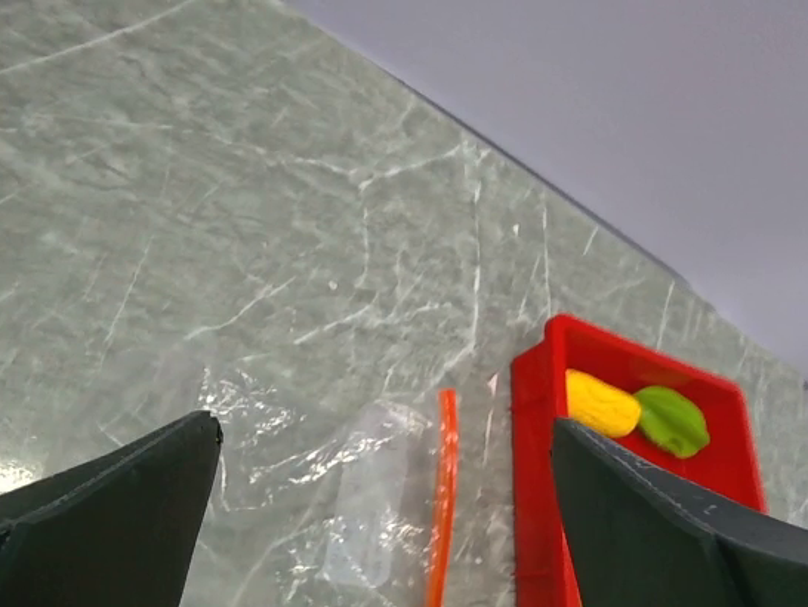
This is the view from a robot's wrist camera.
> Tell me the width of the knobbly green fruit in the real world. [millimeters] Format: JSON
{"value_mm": 59}
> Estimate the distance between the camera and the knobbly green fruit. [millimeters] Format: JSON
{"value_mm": 604}
